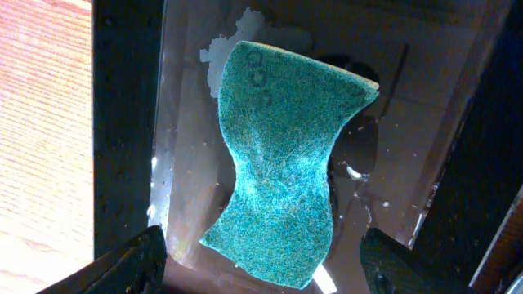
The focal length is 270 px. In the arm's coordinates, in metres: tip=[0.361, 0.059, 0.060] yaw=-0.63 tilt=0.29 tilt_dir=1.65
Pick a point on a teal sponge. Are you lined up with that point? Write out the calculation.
Teal sponge: at (281, 155)
Spot straight below the gripper: (276, 198)
Gap right in the picture ~ 0.002 m
Gap up in the picture ~ 0.023 m
Picture right, in the arm's axes = (cos(yaw), sin(yaw)) = (cos(-0.63), sin(-0.63)) = (0.808, -0.589)
Picture up, in the arm's axes = (-sin(yaw), cos(yaw)) = (0.589, 0.808)
Move = gap right * picture right + gap up * picture up = 0.002 * (0.808, -0.589) + 0.023 * (0.589, 0.808) = (0.015, 0.017) m
Goal = tip + move = (0.361, 0.059) + (0.015, 0.017) = (0.376, 0.076) m
Distance to move = sqrt(0.015**2 + 0.017**2) = 0.023 m
Lined up (within 0.02 m)? 0.023 >= 0.02, so no
